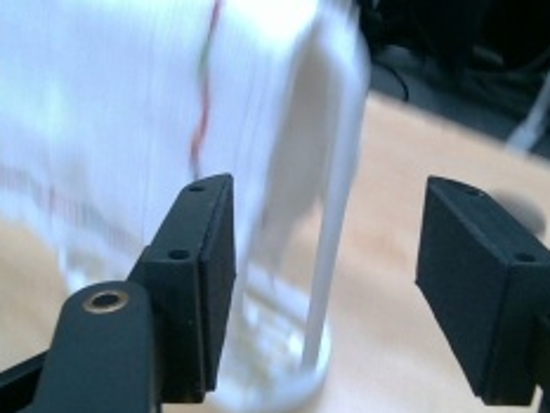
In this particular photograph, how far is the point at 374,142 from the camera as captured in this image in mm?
428

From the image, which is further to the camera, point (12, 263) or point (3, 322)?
point (12, 263)

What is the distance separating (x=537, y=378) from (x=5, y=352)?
27.2 cm

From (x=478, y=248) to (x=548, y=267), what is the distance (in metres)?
0.010

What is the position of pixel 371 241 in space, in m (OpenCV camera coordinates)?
(0.065, 0.024, 0.344)

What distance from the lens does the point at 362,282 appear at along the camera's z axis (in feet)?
1.044

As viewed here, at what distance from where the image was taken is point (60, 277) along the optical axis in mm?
308

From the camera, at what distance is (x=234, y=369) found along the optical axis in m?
0.257

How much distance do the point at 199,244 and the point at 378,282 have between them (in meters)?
0.255

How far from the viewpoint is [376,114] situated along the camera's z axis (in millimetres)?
461

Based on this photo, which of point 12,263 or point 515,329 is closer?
point 515,329

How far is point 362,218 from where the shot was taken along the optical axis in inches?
14.16

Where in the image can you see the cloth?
[131,83]

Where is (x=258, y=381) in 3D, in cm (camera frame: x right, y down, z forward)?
(-0.8, 8.6, 25.3)

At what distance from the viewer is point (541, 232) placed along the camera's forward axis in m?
0.359

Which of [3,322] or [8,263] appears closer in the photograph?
[3,322]

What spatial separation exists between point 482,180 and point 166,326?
0.371 metres

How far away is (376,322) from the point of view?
0.296 metres
